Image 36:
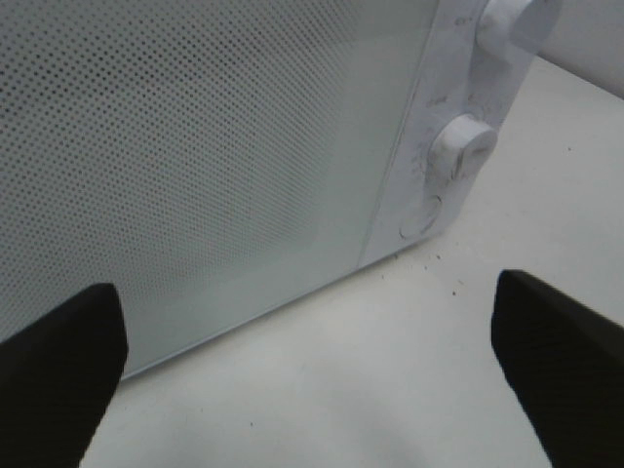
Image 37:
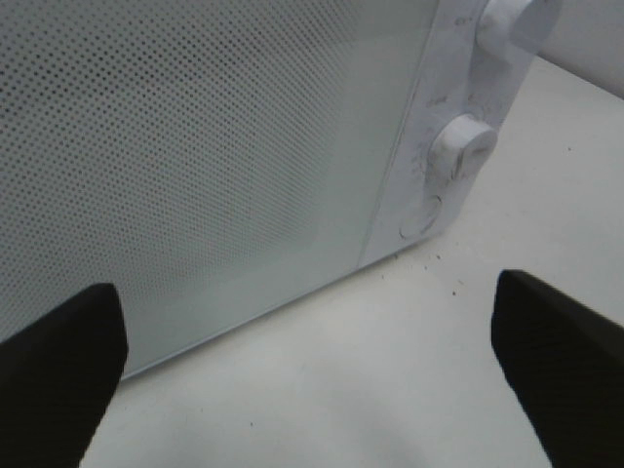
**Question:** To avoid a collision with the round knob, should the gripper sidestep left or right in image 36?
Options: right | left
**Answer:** left

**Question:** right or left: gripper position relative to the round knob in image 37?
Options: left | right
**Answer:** left

